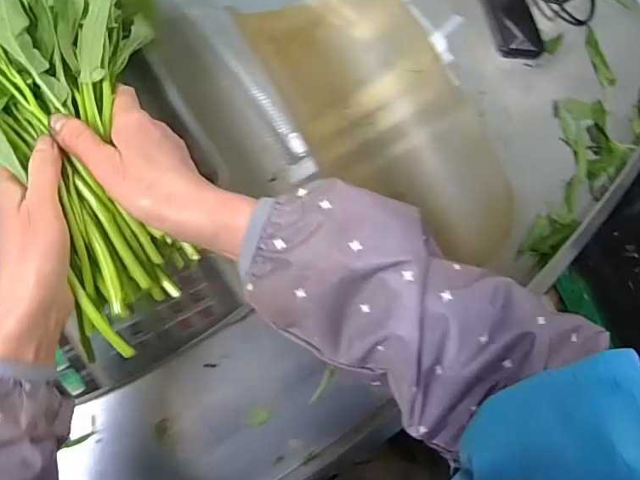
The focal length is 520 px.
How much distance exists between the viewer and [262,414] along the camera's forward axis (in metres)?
0.50

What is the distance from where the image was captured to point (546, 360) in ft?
0.81

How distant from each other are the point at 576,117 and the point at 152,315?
0.62 metres

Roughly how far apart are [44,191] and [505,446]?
286 millimetres

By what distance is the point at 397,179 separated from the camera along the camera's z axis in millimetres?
565

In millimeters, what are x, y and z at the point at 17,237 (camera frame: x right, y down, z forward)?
(-166, 0, 254)

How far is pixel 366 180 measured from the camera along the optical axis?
1.836 feet

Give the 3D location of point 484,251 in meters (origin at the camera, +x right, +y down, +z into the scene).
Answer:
(0.192, 0.016, 0.582)

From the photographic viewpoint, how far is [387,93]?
0.58 m

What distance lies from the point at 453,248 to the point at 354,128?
0.567 feet

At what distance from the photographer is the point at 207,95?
0.56m

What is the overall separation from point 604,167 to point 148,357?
64.8cm

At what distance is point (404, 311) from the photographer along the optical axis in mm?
275

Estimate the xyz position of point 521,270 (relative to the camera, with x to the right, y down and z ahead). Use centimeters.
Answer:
(25.2, 4.0, 60.7)

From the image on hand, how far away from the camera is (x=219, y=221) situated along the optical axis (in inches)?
11.55

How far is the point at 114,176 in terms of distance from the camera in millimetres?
285
